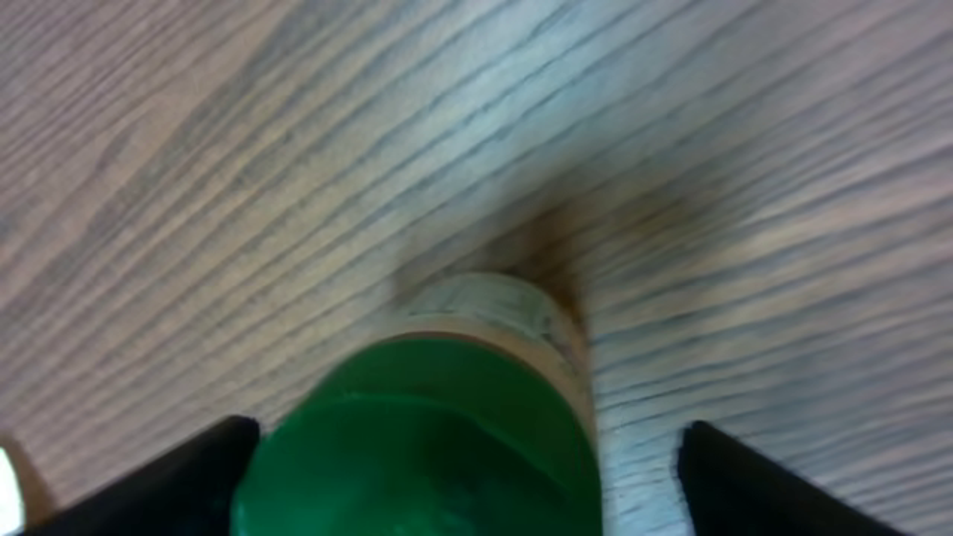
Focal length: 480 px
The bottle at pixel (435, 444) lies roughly 1 in from the fingertips.
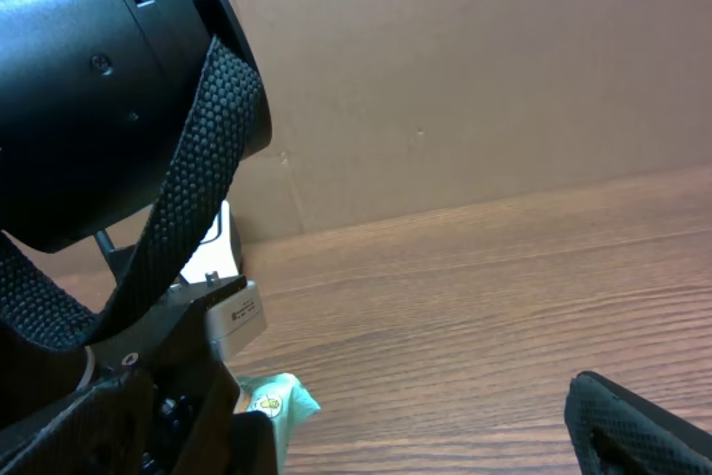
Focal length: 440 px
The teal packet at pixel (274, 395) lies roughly 4 in from the fingertips.
